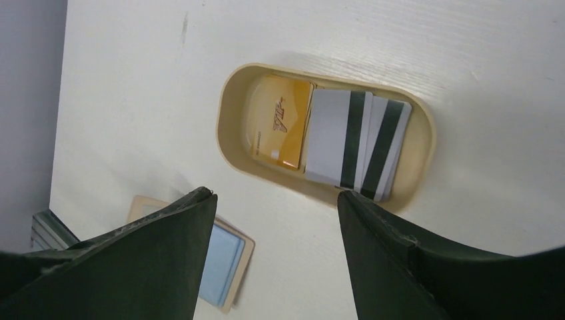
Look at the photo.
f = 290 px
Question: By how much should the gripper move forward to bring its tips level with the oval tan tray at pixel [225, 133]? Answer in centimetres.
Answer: approximately 12.1 centimeters

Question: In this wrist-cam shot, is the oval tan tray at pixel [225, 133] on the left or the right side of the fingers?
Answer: left

